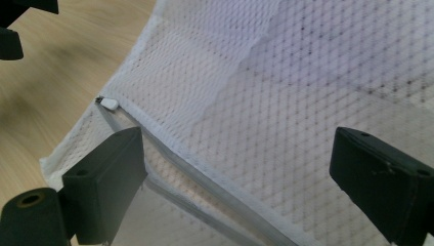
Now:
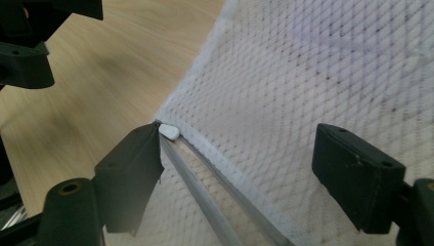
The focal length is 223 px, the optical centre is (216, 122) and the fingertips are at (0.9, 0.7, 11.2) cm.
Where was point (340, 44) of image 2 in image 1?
[235, 34]
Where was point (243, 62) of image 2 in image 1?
[169, 48]
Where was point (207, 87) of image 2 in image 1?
[142, 69]
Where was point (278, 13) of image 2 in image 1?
[195, 12]
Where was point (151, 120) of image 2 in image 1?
[96, 96]
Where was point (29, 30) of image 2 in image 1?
out of view
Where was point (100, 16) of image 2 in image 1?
[56, 12]
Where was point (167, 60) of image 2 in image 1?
[112, 51]
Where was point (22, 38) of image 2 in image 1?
out of view
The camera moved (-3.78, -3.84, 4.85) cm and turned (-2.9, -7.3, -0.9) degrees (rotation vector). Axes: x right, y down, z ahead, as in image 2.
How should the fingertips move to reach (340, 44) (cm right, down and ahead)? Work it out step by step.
In image 1: (235, 34)
Lens distortion: small
With the camera's turn undone = (235, 34) rotated by (2.9, 7.3, 0.9) degrees = (266, 19)
Shift in x = 266 - 340 = -74 px
Pixels from centre = 266 - 216 = 50 px
Depth = (focal length × move right - pixels from centre × move ahead) / shift = (223 × (-3.78) - 50 × 4.85) / (-74) = (-842.94 - 242.5) / (-74) = -1085.44 / (-74) = 14.7 cm
Right of the camera = (x - centre x) × depth / focal length = (340 - 216) × 14.7 / 223 = 8.2 cm
Down from the camera = (y - centre y) × depth / focal length = (44 - 122) × 14.7 / 223 = -5.1 cm
From the fingertips = (right, down, depth) - fingertips = (8.2, -5.1, 14.7) - (0.9, 0.7, 11.2) = (7.3, -5.8, 3.5) cm
Between the fingers? no
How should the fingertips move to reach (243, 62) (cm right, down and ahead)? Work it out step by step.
In image 1: (169, 48)
Lens distortion: small
With the camera's turn undone = (169, 48) rotated by (2.9, 7.3, 0.9) degrees = (199, 36)
Shift in x = 199 - 243 = -44 px
Pixels from centre = 199 - 216 = -17 px
Depth = (focal length × move right - pixels from centre × move ahead) / shift = (223 × (-3.78) - (-17) × 4.85) / (-44) = (-842.94 - (-82.45)) / (-44) = -760.49 / (-44) = 17.3 cm
Right of the camera = (x - centre x) × depth / focal length = (243 - 216) × 17.3 / 223 = 2.1 cm
Down from the camera = (y - centre y) × depth / focal length = (62 - 122) × 17.3 / 223 = -4.7 cm
From the fingertips = (right, down, depth) - fingertips = (2.1, -4.7, 17.3) - (0.9, 0.7, 11.2) = (1.2, -5.4, 6.1) cm
Between the fingers? no
